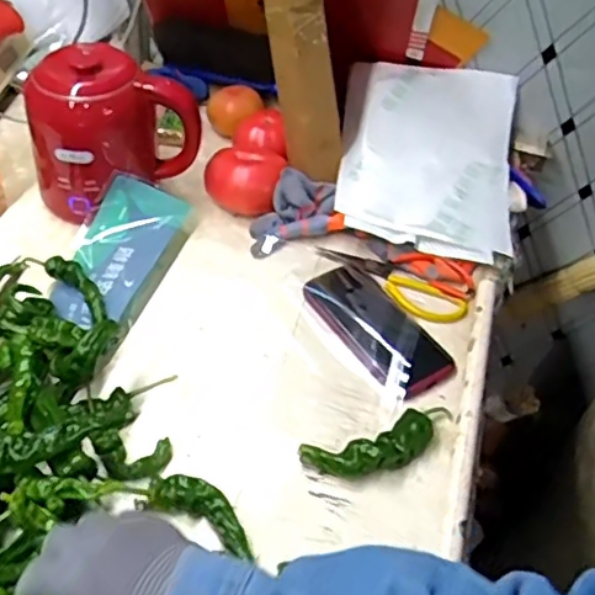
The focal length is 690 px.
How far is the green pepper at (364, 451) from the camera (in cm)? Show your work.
Edge pixels: (303, 466), (450, 415)
Physical size parallel to the image plane: about 14.1 cm
Size in pixels = sqrt((450 - 303)^2 + (466 - 415)^2) = 156 px
Depth = focal length * physical size / size in pixels = 690 * 14.1 / 156 = 62.4 cm
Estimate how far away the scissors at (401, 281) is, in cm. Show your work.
Edge pixels: (318, 253), (474, 283)
Physical size parallel to the image plane: about 18.3 cm
Size in pixels = sqrt((474 - 318)^2 + (283 - 253)^2) = 159 px
Depth = focal length * physical size / size in pixels = 690 * 18.3 / 159 = 79.4 cm
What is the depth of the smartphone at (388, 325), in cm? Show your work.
Edge pixels: (317, 276), (430, 389)
Physical size parallel to the image plane: about 17.2 cm
Size in pixels = sqrt((430 - 317)^2 + (389 - 276)^2) = 160 px
Depth = focal length * physical size / size in pixels = 690 * 17.2 / 160 = 74.2 cm
